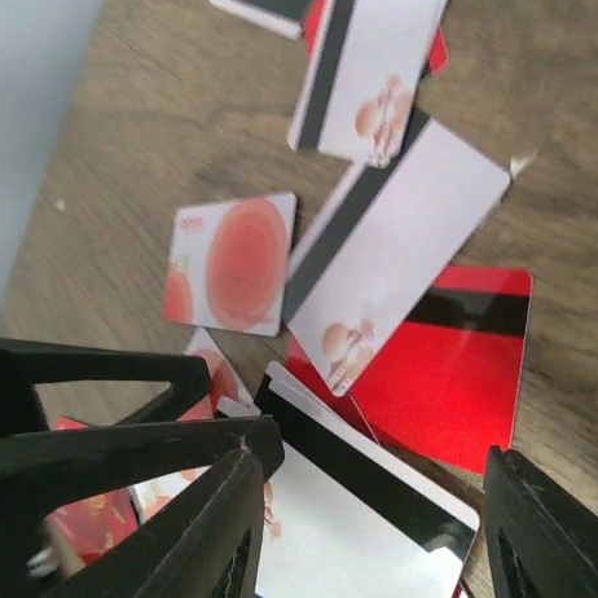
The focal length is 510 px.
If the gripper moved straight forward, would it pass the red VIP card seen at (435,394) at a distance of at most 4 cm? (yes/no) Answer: Yes
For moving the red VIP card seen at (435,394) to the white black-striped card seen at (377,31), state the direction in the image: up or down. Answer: up
